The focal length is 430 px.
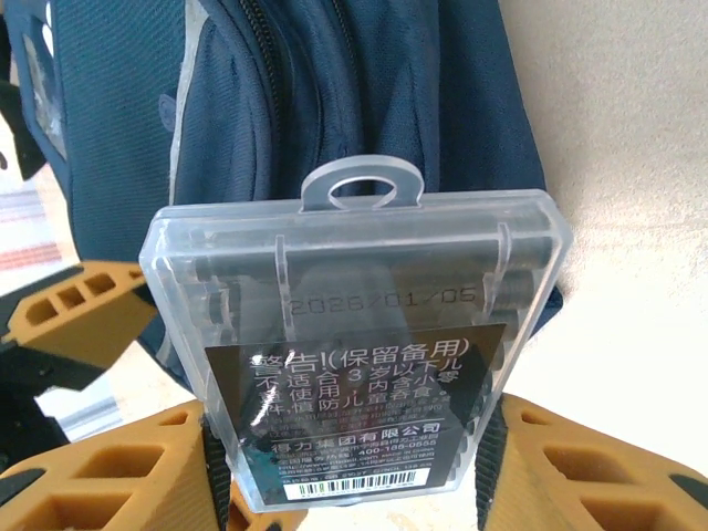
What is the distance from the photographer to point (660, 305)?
0.146 meters

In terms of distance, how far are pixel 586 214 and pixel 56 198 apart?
0.764 m

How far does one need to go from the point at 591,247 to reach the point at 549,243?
11.0cm

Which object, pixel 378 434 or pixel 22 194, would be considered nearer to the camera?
pixel 378 434

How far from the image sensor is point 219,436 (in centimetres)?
8.5

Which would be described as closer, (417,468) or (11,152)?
(417,468)

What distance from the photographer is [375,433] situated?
0.284ft

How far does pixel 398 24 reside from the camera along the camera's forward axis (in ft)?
0.392

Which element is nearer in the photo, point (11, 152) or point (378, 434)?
point (378, 434)

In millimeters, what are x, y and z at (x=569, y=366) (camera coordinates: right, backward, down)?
(86, -173, 41)

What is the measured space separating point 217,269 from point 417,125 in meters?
0.084

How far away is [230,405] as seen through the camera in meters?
0.078

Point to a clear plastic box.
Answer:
(360, 333)

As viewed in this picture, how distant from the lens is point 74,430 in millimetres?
736

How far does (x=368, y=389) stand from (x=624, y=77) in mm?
131

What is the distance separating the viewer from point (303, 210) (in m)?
0.065

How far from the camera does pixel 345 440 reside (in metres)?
0.087

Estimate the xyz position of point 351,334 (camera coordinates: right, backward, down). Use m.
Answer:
(-0.001, -0.070, 0.011)
